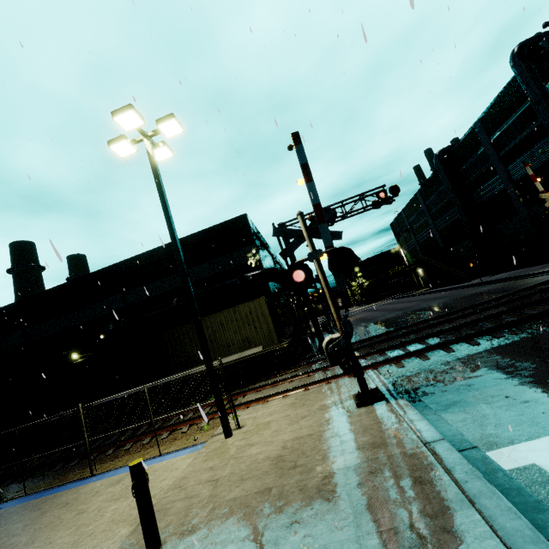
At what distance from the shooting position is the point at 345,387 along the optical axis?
850 cm

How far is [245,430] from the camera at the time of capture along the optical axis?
7.66 metres

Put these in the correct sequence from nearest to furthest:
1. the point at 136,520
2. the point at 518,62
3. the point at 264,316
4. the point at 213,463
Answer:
the point at 136,520 → the point at 213,463 → the point at 264,316 → the point at 518,62

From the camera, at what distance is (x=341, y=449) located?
16.2 feet

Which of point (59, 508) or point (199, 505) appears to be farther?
point (59, 508)

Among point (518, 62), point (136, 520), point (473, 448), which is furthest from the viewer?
point (518, 62)

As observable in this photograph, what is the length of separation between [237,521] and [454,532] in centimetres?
281

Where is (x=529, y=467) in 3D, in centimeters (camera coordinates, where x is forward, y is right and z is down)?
(352, 327, 248)

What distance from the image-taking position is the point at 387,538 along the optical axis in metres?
2.89

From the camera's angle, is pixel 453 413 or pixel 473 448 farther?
pixel 453 413

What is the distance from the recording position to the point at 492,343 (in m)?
8.48

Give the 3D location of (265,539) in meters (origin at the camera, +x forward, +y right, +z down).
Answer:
(3.43, -0.11, 3.32)

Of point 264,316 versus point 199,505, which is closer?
point 199,505

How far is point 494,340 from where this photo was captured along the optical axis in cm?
862

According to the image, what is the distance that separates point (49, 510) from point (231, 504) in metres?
6.02

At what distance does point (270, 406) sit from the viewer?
918 cm

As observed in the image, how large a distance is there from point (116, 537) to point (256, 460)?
104 inches

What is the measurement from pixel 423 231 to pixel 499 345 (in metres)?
42.4

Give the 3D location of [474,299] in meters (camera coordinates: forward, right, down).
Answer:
(19.45, 14.19, 1.79)

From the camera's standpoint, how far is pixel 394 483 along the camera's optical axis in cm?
366

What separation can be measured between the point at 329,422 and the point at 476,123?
33.1 metres

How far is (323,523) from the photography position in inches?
133

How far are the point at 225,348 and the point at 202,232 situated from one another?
9721 millimetres
